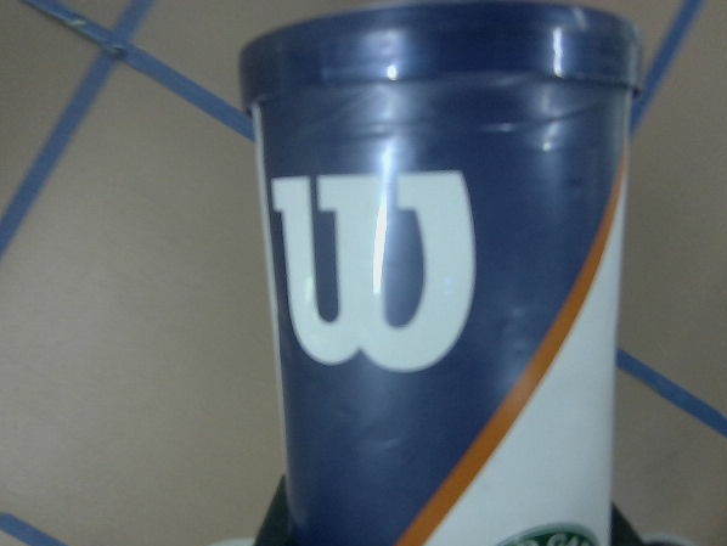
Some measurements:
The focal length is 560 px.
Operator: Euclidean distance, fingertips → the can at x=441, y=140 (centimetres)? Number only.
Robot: 11.2
